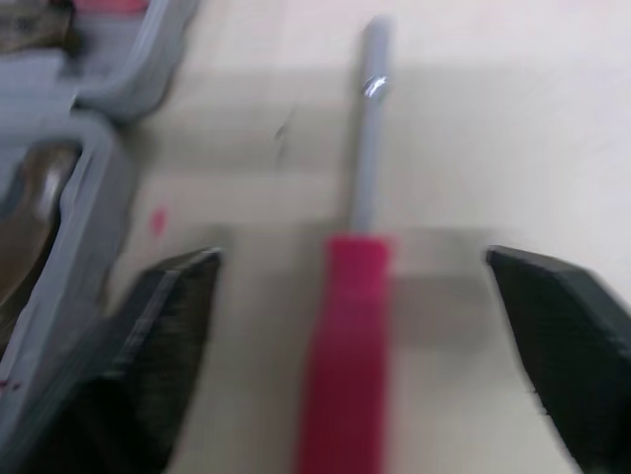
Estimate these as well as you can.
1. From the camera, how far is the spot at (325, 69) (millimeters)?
147 mm.
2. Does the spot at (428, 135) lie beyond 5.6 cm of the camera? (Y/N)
Y.
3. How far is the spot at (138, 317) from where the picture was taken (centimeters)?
6.2 cm.
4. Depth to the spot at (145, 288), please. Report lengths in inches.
2.7 in.
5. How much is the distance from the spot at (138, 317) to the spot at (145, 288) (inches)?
0.3 in.
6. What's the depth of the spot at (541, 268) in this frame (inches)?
3.0 in.
